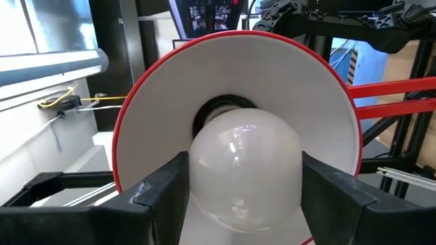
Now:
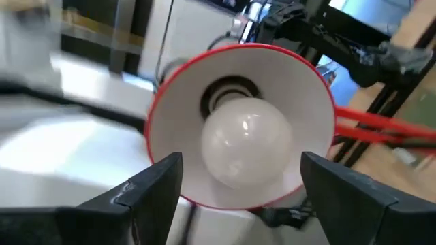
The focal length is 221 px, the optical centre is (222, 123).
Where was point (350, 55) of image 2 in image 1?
[362, 25]
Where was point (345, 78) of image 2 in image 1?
[368, 51]
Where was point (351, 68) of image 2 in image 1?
[369, 38]
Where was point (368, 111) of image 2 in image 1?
[412, 77]
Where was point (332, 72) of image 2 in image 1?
[352, 50]
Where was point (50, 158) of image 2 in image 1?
hidden
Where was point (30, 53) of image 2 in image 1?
[75, 140]
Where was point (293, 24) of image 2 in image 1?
[286, 22]
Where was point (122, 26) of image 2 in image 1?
hidden
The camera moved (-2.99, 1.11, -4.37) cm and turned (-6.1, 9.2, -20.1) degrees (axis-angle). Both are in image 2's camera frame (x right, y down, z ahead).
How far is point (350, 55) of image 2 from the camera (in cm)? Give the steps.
Same point in image 1: (362, 25)
Lens distortion: small
With the camera's turn undone = (362, 25) rotated by (6.1, -9.2, 20.1) degrees = (348, 53)
Parallax in x = 348 - 350 = -2 px, too small to triangulate
Depth ≈ 56.6 cm
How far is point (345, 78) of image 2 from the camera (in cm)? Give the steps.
Same point in image 1: (368, 51)
Lens distortion: small
With the camera's turn undone = (368, 51) rotated by (6.1, -9.2, 20.1) degrees = (343, 79)
Parallax in x = 343 - 345 = -2 px, too small to triangulate
Depth ≈ 195.7 cm
